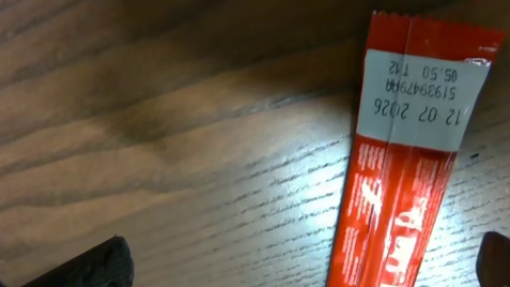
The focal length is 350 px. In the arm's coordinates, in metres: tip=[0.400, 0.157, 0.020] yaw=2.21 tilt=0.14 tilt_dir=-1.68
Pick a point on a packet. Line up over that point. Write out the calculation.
Packet: at (431, 56)
Where the gripper would land: (307, 209)
Offset right in the image ≈ 0.033 m
Offset up in the image ≈ 0.055 m
Image right, in the arm's axes = (cos(yaw), sin(yaw)) = (cos(2.21), sin(2.21)) = (-0.597, 0.803)
Image up, in the arm's axes = (-sin(yaw), cos(yaw)) = (-0.803, -0.597)
Move = offset right × image right + offset up × image up = 0.033 × (-0.597, 0.803) + 0.055 × (-0.803, -0.597) = (-0.064, -0.006) m
Goal = tip + move = (0.400, 0.157) + (-0.064, -0.006) = (0.336, 0.151) m
Distance to move = √((-0.064)² + (-0.006)²) = 0.064 m
Lined up already (within 0.02 m)? 0.064 ≥ 0.02, so no
